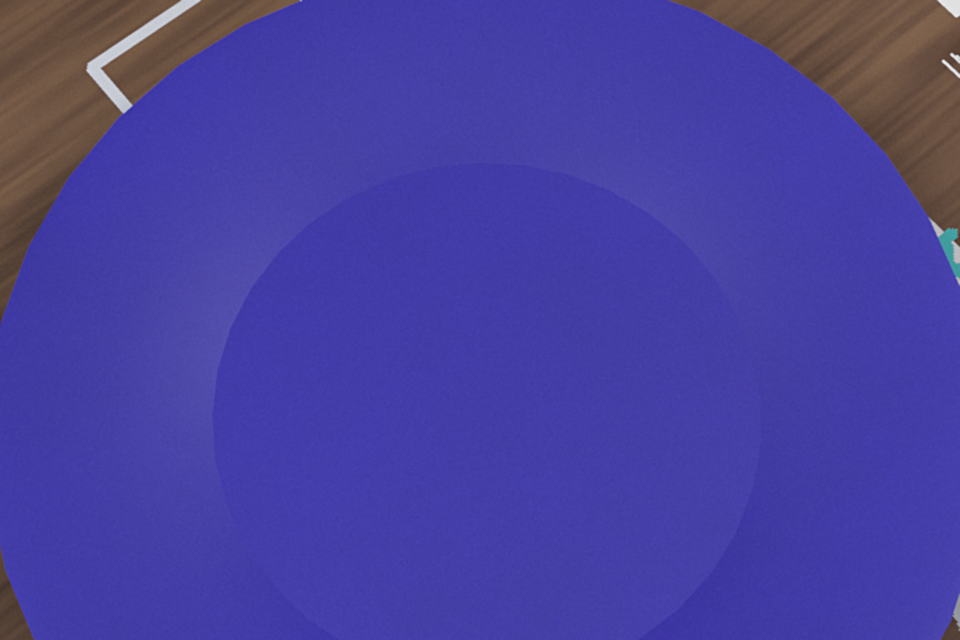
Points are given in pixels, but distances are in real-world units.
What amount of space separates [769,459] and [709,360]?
22mm

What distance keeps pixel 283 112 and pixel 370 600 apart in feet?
0.321

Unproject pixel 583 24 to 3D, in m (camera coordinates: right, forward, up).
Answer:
(0.021, 0.347, 0.059)

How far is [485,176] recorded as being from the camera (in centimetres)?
34.4

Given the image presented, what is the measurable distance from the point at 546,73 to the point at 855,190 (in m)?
0.065

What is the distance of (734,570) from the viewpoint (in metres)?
0.312

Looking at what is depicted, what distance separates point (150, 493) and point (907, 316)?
0.143 m

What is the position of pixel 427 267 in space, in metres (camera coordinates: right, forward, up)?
(-0.010, 0.336, 0.010)

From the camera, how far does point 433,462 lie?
0.321 metres

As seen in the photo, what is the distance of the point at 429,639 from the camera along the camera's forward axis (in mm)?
309

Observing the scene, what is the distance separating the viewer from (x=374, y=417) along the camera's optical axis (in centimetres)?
32.4

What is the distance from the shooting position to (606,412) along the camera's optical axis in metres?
0.325

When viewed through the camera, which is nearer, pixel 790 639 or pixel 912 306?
pixel 790 639

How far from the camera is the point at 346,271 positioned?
1.102ft

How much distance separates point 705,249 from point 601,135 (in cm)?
3.1

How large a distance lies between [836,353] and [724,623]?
0.055 meters

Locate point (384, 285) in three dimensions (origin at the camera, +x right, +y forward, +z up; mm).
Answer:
(-18, 335, 7)

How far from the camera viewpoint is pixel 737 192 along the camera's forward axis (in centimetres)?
33.6

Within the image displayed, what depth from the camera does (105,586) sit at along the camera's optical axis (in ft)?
0.996

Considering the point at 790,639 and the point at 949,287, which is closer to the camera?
the point at 790,639
